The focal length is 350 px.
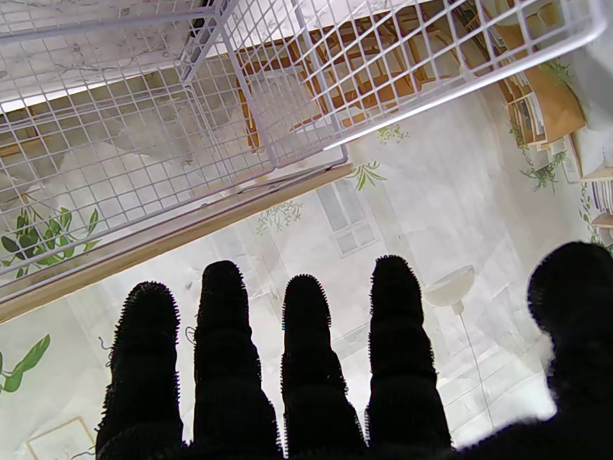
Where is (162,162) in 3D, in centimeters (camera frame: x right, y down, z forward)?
(-25.7, -12.0, 63.3)

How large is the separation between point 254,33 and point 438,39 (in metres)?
0.623

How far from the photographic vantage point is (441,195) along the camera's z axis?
0.778 m

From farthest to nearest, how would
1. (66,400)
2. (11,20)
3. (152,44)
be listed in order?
(66,400)
(152,44)
(11,20)

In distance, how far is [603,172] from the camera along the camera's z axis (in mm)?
973

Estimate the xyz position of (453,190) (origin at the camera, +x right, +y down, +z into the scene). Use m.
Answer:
(0.335, -0.091, 0.787)

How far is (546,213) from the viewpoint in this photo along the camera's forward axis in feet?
2.895

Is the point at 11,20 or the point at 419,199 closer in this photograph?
the point at 11,20

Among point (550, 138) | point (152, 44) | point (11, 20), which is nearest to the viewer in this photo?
point (11, 20)

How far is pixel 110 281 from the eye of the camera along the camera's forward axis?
61.2cm

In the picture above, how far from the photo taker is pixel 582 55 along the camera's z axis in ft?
3.287

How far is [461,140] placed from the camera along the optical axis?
0.806 meters

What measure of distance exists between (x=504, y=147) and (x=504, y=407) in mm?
623

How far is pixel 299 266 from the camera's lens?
688 millimetres

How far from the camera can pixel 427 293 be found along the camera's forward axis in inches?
29.60

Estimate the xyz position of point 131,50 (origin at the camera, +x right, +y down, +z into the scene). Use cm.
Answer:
(-17.8, -18.3, 36.1)

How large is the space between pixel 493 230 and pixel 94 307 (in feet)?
2.769

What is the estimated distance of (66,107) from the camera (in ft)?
1.946

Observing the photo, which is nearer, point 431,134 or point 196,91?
point 196,91

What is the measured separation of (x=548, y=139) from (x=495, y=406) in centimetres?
68.6

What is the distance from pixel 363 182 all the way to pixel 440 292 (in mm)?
299

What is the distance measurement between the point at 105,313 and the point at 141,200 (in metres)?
0.205

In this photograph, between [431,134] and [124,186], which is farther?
[431,134]
